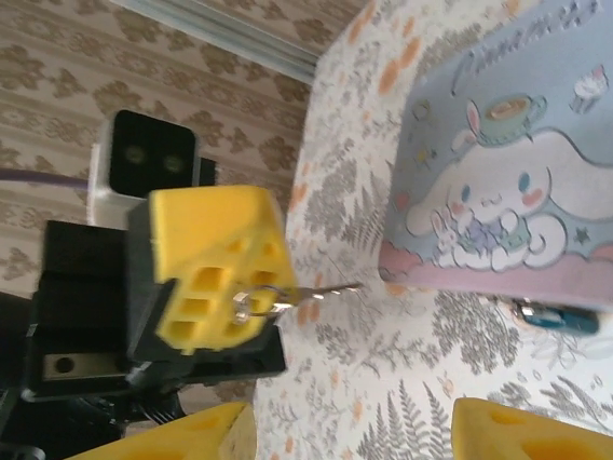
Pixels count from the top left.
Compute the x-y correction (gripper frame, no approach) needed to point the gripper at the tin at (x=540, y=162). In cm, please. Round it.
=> 8 to the right, then 4 up
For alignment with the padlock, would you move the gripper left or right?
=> right
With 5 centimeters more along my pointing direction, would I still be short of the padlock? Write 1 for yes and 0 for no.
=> 1
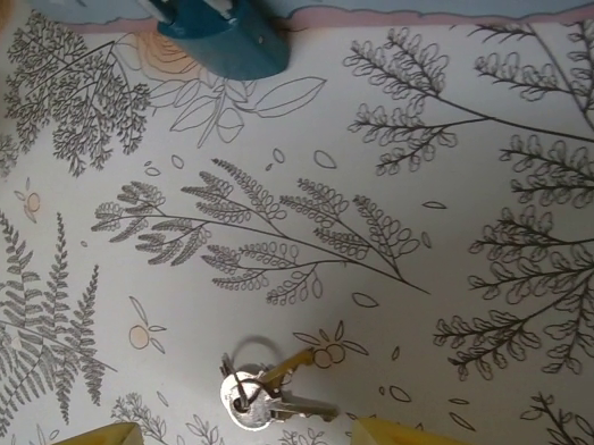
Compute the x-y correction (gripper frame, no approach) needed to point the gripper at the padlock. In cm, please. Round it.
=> 1 to the left, then 8 up
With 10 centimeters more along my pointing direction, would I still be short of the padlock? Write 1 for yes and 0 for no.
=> 0
